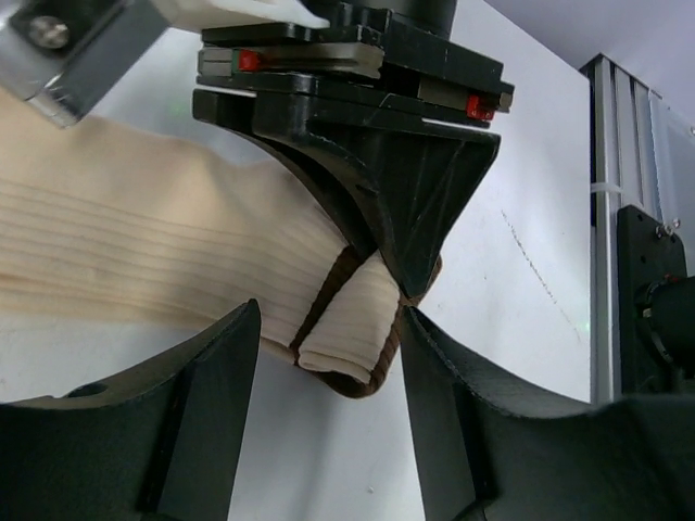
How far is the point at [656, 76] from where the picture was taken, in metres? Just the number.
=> 0.443
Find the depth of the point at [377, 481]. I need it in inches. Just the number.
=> 7.5
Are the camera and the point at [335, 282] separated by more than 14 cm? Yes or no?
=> yes
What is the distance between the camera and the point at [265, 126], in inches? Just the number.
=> 4.5
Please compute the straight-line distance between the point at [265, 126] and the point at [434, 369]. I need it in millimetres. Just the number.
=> 76
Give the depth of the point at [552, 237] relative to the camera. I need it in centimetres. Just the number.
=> 30.3
